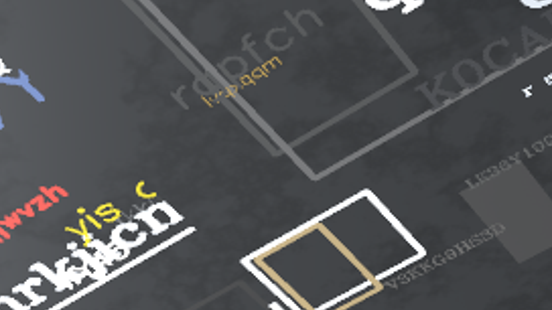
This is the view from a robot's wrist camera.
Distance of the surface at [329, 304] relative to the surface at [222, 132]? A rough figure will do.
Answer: 4 inches
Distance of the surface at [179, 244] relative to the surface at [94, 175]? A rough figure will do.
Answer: 2 inches
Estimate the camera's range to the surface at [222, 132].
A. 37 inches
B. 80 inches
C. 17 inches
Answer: C
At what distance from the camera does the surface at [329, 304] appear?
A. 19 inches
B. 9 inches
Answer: A
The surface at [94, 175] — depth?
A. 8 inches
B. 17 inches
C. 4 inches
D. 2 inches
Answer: B
